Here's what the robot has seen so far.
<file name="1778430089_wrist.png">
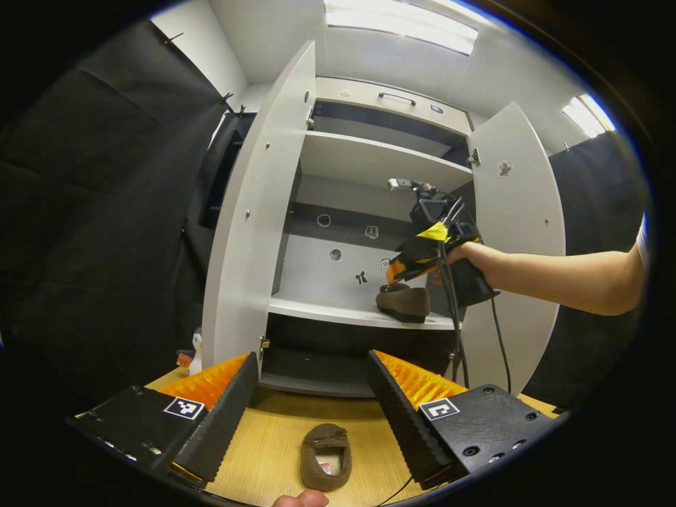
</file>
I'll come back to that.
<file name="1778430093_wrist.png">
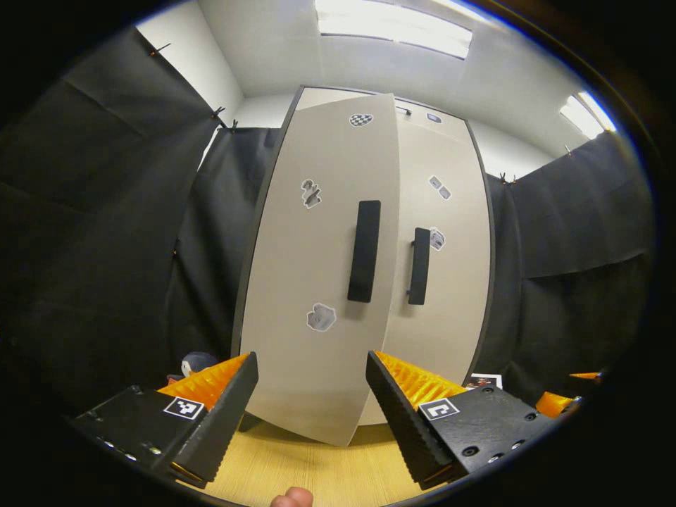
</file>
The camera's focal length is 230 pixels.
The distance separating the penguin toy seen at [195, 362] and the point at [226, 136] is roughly 123.9 cm.
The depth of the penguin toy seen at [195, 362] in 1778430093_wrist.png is 41.2 cm.
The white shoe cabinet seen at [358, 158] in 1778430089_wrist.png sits 55.9 cm from the camera.
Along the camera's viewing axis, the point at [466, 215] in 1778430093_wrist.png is 42.0 cm out.
